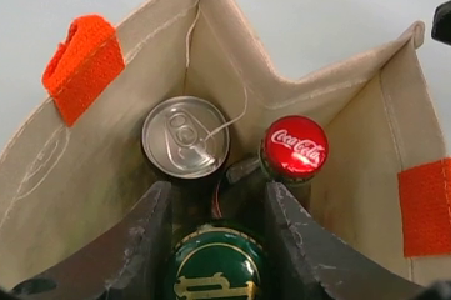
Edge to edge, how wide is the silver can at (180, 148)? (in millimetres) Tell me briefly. The breadth of the silver can at (180, 148) is about 54 millimetres.
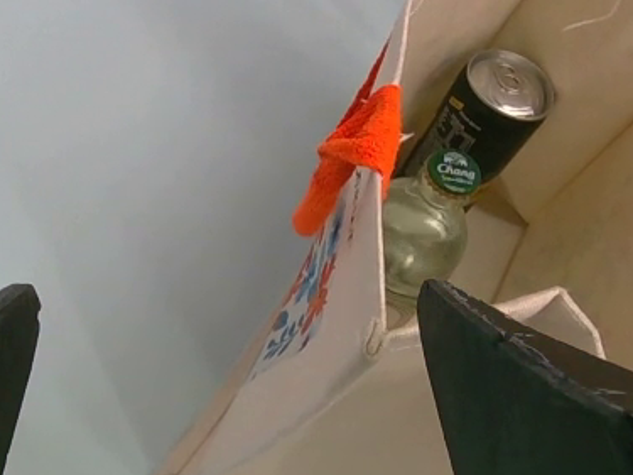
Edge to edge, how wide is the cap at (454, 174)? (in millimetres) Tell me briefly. The breadth of the cap at (454, 174) is about 26 millimetres.
